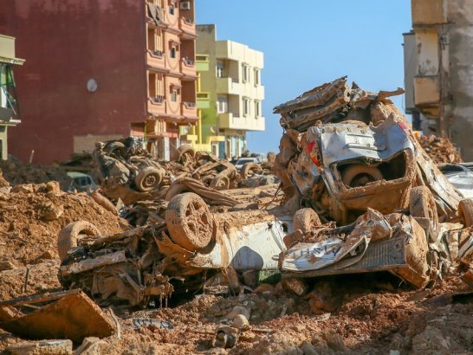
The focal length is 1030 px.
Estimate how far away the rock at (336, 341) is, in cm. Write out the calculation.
Edges: (334, 329), (334, 351)
Real size: about 20.4 cm
Size in pixels = 351 - 329 = 22 px
Distance = focal length * real size / size in pixels = 1030 * 20.4 / 22 = 955.1 cm
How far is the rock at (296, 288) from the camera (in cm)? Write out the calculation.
Edges: (282, 280), (307, 292)
Real size: about 33.0 cm
Size in pixels = sqrt((307 - 282)^2 + (292 - 280)^2) = 28 px
Distance = focal length * real size / size in pixels = 1030 * 33.0 / 28 = 1213.9 cm
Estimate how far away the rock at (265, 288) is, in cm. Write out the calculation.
Edges: (252, 291), (275, 291)
Real size: about 27.8 cm
Size in pixels = 275 - 252 = 23 px
Distance = focal length * real size / size in pixels = 1030 * 27.8 / 23 = 1245.0 cm
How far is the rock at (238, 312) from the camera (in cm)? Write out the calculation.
Edges: (225, 316), (250, 315)
Real size: about 28.8 cm
Size in pixels = sqrt((250 - 225)^2 + (316 - 315)^2) = 25 px
Distance = focal length * real size / size in pixels = 1030 * 28.8 / 25 = 1186.6 cm
